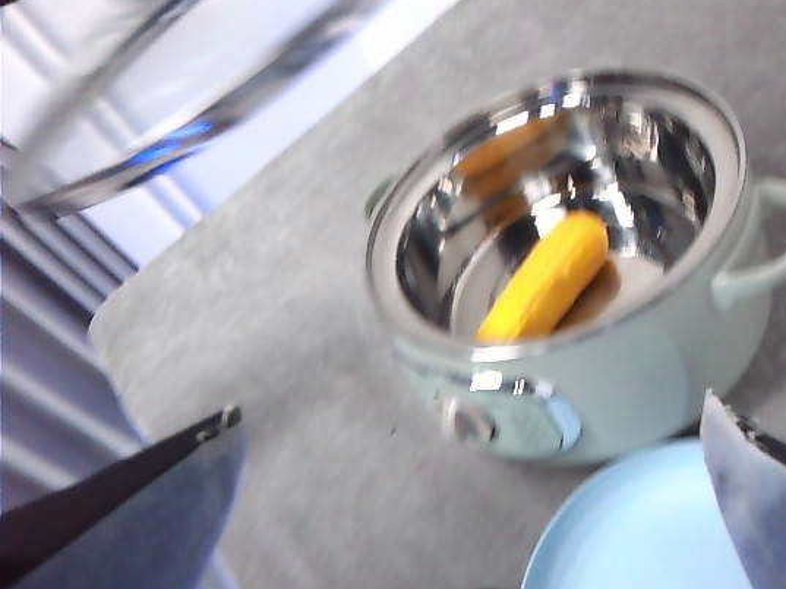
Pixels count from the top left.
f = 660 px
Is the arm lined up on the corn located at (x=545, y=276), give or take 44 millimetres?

no

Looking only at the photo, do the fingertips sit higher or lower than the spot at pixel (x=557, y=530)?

higher

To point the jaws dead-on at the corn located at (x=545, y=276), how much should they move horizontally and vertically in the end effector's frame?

right: 43 millimetres, then down: 70 millimetres

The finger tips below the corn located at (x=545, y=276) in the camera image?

yes

